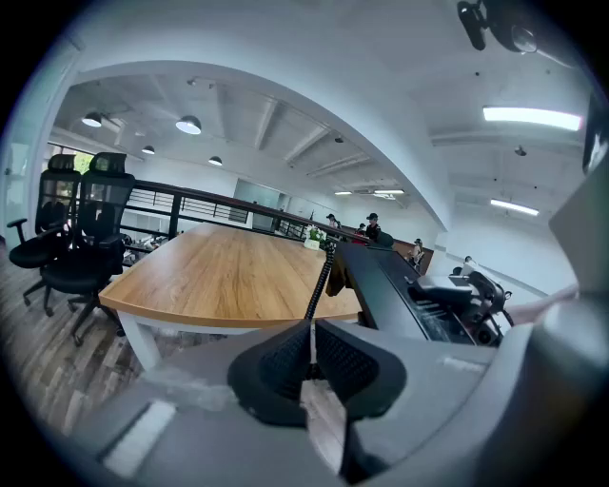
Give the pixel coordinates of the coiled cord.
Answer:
(322, 281)

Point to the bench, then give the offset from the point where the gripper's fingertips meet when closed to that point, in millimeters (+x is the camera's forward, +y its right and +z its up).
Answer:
(220,270), offset (298, -277, -27)

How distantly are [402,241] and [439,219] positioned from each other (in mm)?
1701

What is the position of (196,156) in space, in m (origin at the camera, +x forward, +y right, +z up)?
(3.780, -3.792, 3.074)

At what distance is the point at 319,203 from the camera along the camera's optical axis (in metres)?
5.68

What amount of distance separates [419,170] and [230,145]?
563.3 centimetres

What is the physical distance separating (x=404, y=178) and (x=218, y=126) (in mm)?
4972

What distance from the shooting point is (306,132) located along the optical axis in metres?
3.21

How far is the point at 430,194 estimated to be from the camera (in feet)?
7.67

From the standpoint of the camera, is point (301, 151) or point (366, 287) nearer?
point (366, 287)

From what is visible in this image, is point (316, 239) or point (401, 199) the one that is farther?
point (401, 199)

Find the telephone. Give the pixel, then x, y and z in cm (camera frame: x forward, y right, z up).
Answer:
[401, 284], at (15.5, 11.7, -4.9)

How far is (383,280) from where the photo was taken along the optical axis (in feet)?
0.52

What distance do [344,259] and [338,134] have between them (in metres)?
3.75

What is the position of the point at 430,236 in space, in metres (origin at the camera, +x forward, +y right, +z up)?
(3.699, 3.914, 0.278)

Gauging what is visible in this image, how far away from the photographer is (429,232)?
3.74m

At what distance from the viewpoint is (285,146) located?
417.5cm

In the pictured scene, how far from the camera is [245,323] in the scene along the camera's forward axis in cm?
26.2

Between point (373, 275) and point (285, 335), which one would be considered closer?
point (285, 335)

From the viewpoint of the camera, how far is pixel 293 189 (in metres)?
5.48
